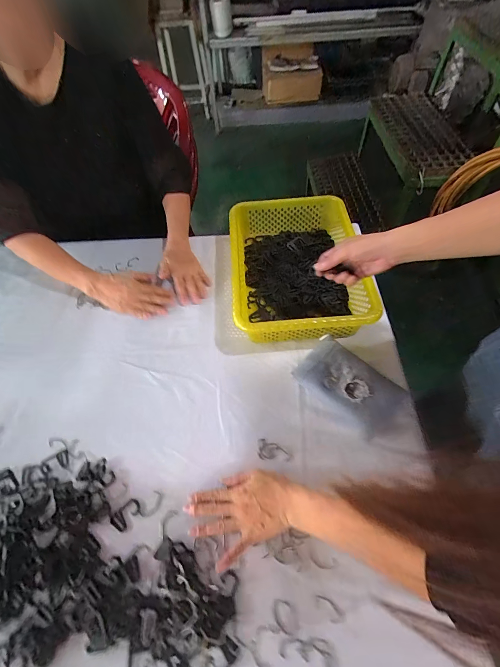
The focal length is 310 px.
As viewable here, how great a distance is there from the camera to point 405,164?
1.760 m

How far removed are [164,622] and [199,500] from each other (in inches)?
5.36

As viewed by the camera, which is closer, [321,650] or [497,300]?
[321,650]

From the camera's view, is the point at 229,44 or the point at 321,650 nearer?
the point at 321,650

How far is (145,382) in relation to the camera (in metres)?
0.564

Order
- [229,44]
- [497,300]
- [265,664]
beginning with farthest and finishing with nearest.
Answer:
[229,44]
[497,300]
[265,664]

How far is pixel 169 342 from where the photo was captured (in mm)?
603

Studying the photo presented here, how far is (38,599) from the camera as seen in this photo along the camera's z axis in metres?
0.396

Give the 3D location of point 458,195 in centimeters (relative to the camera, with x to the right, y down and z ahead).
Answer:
(70.2, -46.4, 103.2)

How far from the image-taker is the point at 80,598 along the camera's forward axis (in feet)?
1.290

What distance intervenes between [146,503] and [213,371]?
0.233 m

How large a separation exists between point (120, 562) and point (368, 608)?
324 mm

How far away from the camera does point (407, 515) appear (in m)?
0.343

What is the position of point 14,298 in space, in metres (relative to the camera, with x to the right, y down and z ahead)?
(-0.538, -0.079, 0.700)

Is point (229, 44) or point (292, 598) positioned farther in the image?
point (229, 44)

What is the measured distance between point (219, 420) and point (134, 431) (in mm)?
143

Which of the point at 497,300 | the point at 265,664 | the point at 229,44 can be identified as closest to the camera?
the point at 265,664

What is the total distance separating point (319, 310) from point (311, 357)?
0.120 meters

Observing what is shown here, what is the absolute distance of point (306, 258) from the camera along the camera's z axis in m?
0.676

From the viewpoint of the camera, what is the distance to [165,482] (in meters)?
0.469

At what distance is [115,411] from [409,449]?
48.1cm

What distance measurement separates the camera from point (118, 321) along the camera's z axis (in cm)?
63.9

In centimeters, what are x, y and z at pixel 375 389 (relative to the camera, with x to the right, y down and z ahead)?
(20.5, 9.1, 50.2)
